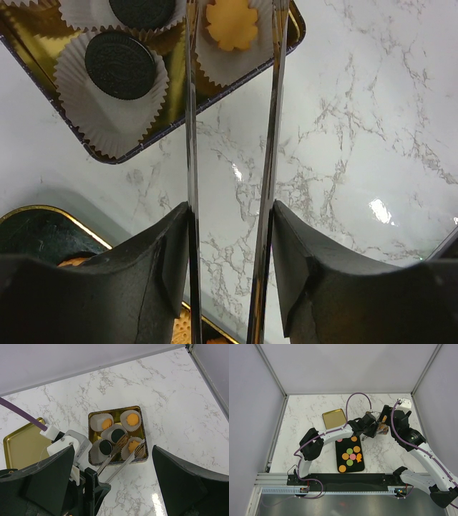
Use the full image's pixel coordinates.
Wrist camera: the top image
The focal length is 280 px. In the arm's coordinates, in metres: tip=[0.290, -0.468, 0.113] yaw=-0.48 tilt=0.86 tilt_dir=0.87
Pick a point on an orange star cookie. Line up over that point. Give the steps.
Orange star cookie: at (231, 23)
Going straight down, the gripper lands at: (202, 189)
Error right in the image: about 0.017 m
Error up in the image: about 0.128 m
Image right, in the arm's axes = (cos(yaw), sin(yaw)) = (cos(-0.48), sin(-0.48)) = (0.887, -0.462)
Image up, in the arm's axes = (-sin(yaw), cos(yaw)) = (0.462, 0.887)
Move = error right * image right + error up * image up = 0.017 * (0.887, -0.462) + 0.128 * (0.462, 0.887) = (0.074, 0.106) m
Goal = tip + move = (0.290, -0.468) + (0.074, 0.106) = (0.364, -0.362) m
Distance to move = sqrt(0.074^2 + 0.106^2) = 0.129 m
Already lined up (within 0.02 m)? 0.129 >= 0.02, so no
